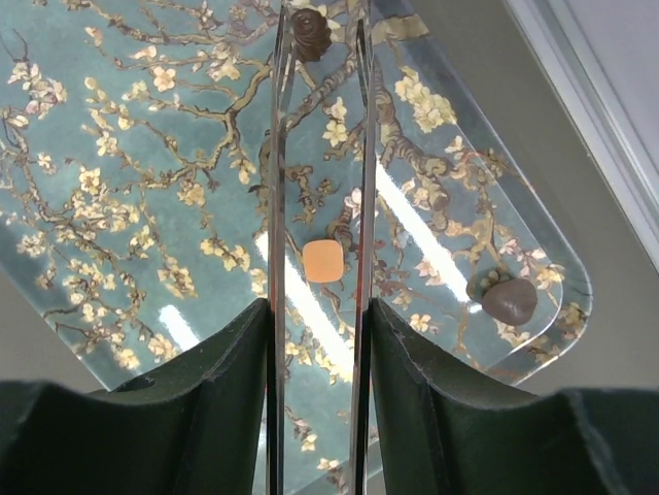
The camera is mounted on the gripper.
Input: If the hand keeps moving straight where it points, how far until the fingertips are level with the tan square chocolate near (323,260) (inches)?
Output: Around 3.2 inches forward.
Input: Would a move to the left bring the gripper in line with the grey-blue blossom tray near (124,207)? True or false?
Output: True
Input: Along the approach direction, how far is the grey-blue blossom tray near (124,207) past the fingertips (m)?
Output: Looks like 0.115 meters.
